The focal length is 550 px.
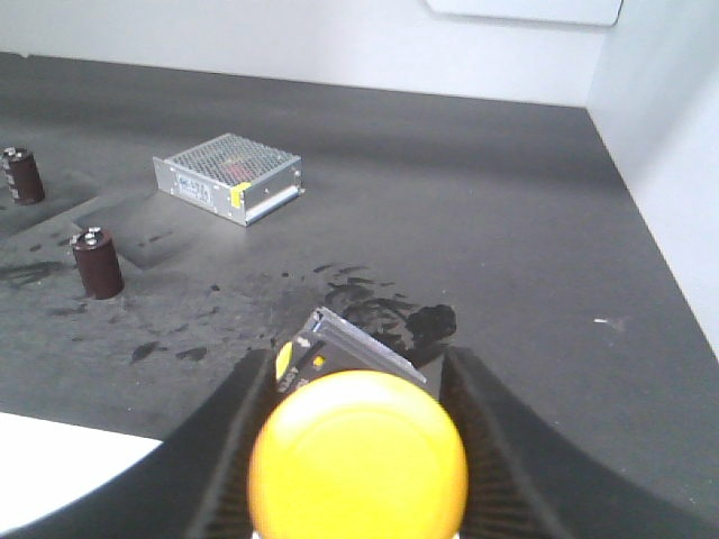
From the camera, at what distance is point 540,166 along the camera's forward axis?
711mm

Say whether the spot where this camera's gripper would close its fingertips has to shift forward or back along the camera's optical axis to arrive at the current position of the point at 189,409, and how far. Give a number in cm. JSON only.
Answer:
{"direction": "forward", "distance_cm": 24.8}

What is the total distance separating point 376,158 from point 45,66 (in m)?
0.642

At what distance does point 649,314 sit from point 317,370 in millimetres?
409

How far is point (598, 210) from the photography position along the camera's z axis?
0.620 m

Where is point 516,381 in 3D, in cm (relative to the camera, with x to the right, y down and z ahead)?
(11.3, 9.3, 40.3)

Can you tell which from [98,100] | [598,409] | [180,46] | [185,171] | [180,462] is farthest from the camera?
[180,46]

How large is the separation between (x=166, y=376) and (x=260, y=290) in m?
0.112

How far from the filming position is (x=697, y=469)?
13.70 inches

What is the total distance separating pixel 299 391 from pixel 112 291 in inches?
15.68

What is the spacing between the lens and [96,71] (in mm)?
946

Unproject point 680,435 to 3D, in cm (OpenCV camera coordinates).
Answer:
(21.0, 12.0, 36.9)

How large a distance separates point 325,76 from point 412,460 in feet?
3.028

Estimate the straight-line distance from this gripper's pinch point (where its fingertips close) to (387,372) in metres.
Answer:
0.033

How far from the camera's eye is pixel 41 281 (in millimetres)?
472

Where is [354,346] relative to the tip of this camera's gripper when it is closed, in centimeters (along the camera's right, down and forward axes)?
(-0.2, -0.4, 3.2)

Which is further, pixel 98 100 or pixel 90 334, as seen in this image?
pixel 98 100

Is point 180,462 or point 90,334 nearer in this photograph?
point 180,462

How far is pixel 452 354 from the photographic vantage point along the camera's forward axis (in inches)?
4.55

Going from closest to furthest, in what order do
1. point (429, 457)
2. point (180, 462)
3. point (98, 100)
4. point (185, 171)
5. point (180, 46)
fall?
1. point (180, 462)
2. point (429, 457)
3. point (185, 171)
4. point (98, 100)
5. point (180, 46)

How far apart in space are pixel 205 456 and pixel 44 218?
1.847ft

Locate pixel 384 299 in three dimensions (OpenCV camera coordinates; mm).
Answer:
(21, 40, 472)

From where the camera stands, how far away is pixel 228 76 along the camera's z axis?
95.9 cm

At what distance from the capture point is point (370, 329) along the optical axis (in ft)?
1.442

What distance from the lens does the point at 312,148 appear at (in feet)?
2.387

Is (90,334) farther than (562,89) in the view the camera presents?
No

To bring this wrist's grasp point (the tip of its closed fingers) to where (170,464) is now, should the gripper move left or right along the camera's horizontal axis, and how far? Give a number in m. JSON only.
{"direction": "left", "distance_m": 0.025}
